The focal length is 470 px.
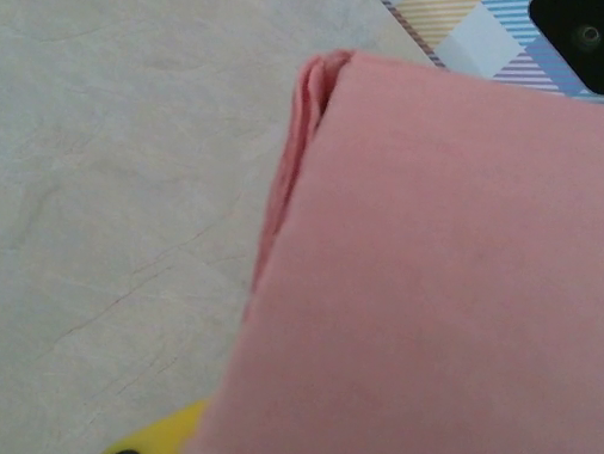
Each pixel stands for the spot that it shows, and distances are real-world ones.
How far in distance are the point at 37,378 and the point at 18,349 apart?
1.3cm

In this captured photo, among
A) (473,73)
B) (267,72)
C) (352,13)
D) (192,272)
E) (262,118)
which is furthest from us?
(473,73)

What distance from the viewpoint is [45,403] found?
17.2 centimetres

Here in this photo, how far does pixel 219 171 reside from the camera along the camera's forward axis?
0.940 ft

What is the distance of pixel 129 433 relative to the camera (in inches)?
7.21

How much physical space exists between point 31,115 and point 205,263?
11.6 centimetres

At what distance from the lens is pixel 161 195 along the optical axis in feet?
0.829

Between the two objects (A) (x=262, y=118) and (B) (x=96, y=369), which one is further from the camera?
(A) (x=262, y=118)

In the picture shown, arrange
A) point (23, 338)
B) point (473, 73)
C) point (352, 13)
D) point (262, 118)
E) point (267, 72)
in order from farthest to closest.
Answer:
point (473, 73) > point (352, 13) > point (267, 72) > point (262, 118) > point (23, 338)

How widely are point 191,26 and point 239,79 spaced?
0.182ft

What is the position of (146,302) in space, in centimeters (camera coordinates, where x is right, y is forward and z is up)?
(-7.2, 21.6, -3.5)

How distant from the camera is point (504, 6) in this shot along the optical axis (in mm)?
606

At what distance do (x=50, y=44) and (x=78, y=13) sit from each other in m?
0.040

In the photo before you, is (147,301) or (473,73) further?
(473,73)

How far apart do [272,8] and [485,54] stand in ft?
1.121

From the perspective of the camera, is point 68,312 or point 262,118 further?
point 262,118

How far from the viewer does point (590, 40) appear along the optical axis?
14.8cm

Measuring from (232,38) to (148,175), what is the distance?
173mm

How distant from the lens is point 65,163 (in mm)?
229

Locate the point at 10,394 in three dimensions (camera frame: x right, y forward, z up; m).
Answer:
(-0.106, 0.167, -0.061)

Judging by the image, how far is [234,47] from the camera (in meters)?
0.369

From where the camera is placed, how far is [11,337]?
0.177 metres

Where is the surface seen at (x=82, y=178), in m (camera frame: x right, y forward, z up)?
(-0.109, 0.230, 0.024)
